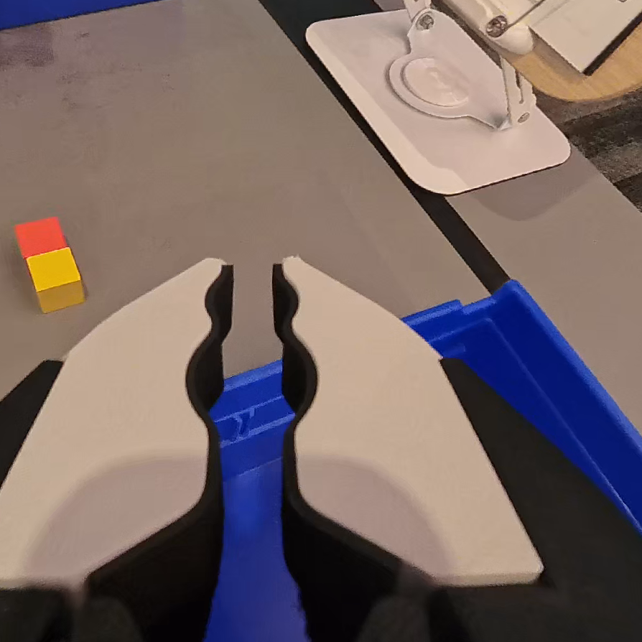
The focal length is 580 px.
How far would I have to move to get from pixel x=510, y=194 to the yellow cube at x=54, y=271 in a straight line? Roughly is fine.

35 centimetres

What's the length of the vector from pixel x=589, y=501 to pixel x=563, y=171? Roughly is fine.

48 centimetres

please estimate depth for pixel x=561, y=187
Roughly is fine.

49 centimetres

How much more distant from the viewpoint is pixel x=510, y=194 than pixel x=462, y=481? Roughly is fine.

40 centimetres

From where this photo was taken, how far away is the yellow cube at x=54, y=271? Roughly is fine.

32 centimetres

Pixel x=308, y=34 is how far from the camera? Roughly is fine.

52 centimetres

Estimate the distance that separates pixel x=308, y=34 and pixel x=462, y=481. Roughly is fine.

53 centimetres

